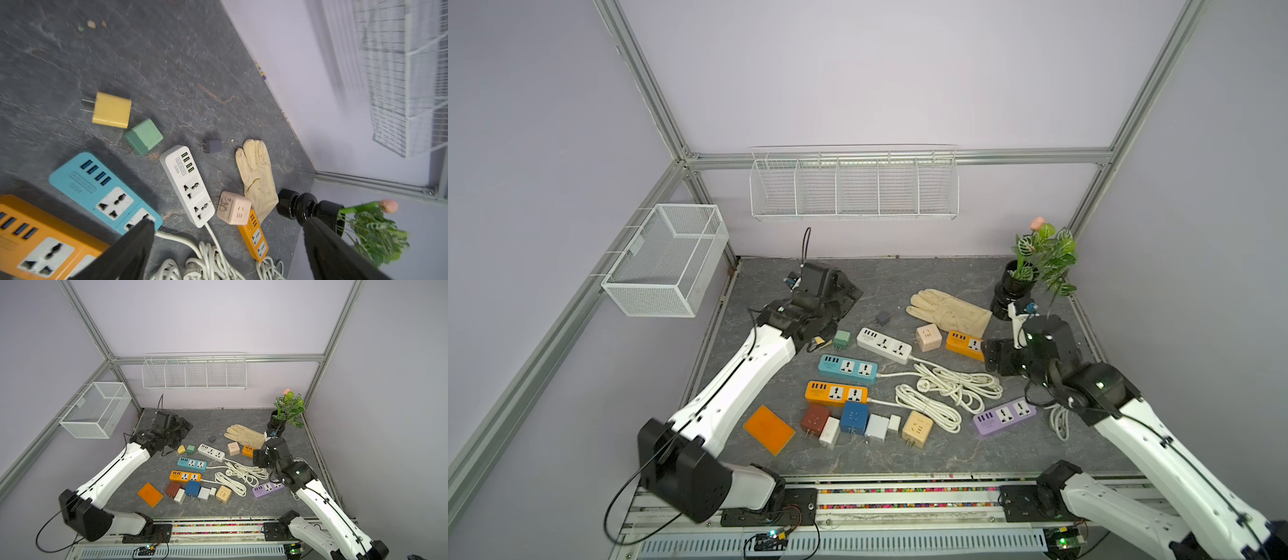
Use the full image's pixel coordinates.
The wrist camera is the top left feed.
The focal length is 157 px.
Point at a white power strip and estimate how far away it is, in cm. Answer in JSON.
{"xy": [188, 184], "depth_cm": 30.1}
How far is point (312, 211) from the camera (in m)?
0.48
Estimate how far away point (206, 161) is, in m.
0.37
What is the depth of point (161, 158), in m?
0.29
